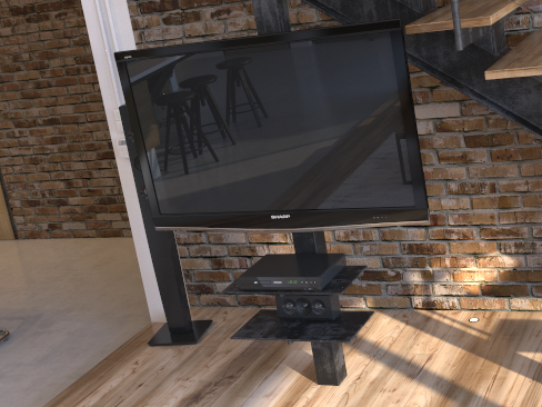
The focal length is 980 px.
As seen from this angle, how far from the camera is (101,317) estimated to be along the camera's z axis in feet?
19.9

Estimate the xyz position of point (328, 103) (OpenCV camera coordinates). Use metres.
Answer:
(0.21, -0.36, 3.61)

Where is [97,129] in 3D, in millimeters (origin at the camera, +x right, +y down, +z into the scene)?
(-1313, -558, 7490)

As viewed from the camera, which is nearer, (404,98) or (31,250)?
(404,98)

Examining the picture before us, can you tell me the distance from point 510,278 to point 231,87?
1.68 meters

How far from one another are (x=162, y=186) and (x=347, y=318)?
0.93m

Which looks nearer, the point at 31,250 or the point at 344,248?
the point at 344,248

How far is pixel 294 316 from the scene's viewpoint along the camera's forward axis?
4008mm

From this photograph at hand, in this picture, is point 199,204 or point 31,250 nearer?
point 199,204

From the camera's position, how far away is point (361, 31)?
3454mm

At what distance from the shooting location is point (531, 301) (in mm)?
4535

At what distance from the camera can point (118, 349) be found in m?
5.24

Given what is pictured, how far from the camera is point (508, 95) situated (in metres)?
3.81

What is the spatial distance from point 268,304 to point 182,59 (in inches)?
69.5

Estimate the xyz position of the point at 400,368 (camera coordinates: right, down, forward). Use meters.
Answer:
(0.56, 0.71, 4.22)

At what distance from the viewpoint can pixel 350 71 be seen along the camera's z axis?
353 centimetres

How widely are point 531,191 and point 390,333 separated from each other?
3.02 feet

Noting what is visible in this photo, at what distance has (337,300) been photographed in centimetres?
398

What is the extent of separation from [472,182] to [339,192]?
1008 mm

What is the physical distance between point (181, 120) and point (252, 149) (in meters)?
0.32

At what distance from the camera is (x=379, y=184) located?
3.64 meters

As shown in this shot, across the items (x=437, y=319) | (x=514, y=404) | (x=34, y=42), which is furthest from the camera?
(x=34, y=42)

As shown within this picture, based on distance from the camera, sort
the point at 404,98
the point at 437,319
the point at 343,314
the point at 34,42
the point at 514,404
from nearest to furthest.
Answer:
the point at 404,98
the point at 514,404
the point at 343,314
the point at 437,319
the point at 34,42
